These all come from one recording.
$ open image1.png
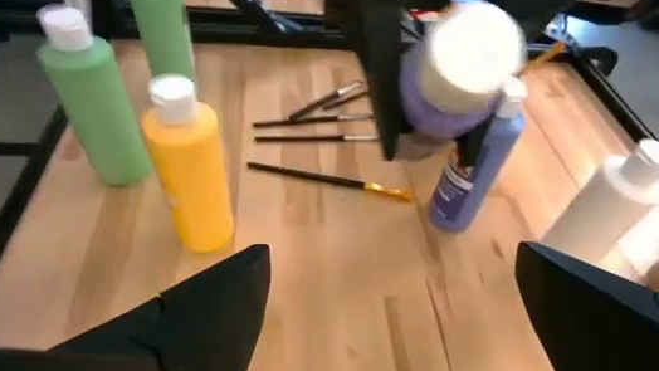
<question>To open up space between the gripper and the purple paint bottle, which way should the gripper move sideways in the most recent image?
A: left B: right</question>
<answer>A</answer>
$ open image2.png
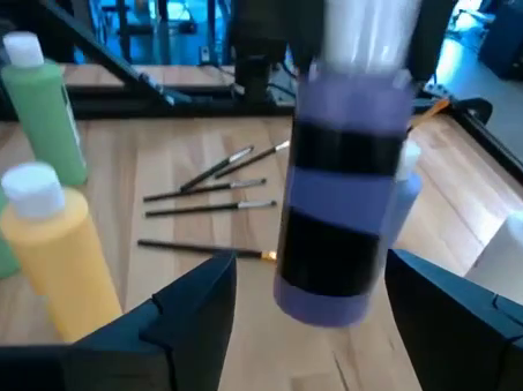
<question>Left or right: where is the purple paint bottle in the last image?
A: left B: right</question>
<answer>B</answer>
